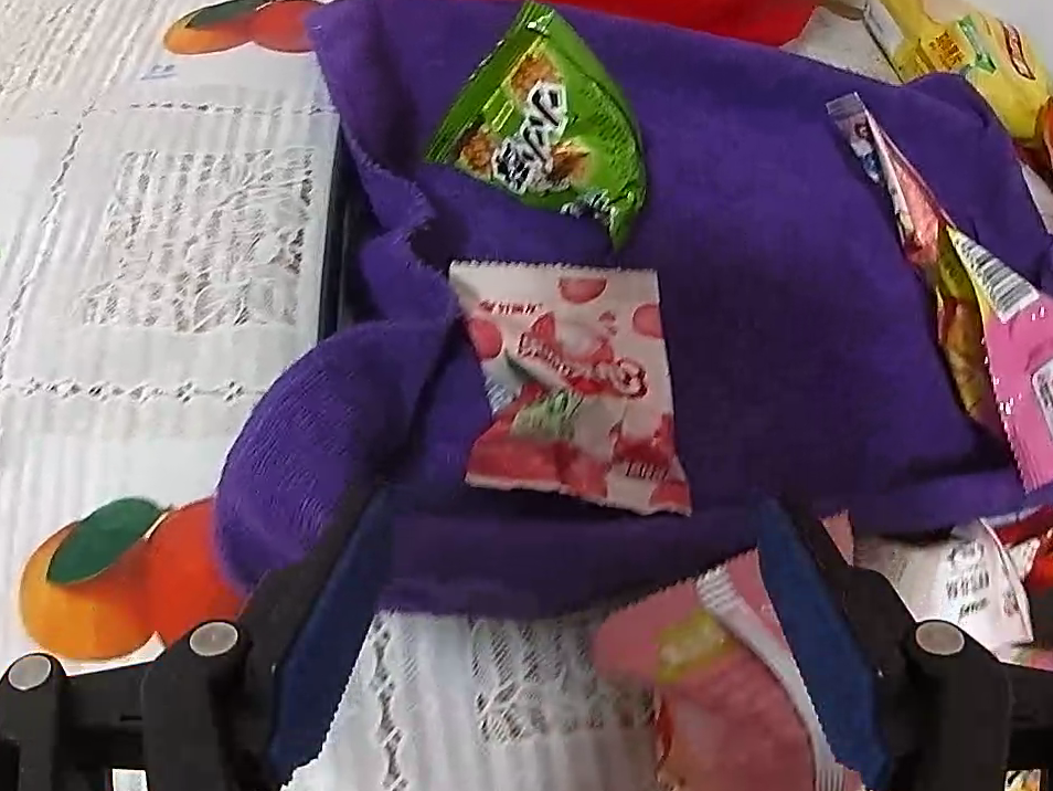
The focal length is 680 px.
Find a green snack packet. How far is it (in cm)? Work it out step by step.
Location: (541, 122)
Opposite edges: (473, 76), (640, 153)
Span in the image = sqrt((640 - 473)^2 + (153 - 76)^2) = 184 px
Real span: about 6.0 cm
Depth = focal length * real span / span in the image = 680 * 6.0 / 184 = 22.2 cm
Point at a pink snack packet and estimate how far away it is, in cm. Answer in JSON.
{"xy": [750, 776], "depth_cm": 12.5}
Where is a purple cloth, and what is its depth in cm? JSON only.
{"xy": [810, 381], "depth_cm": 23.3}
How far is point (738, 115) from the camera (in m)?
0.290
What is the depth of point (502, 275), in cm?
20.1
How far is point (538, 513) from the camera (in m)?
0.170
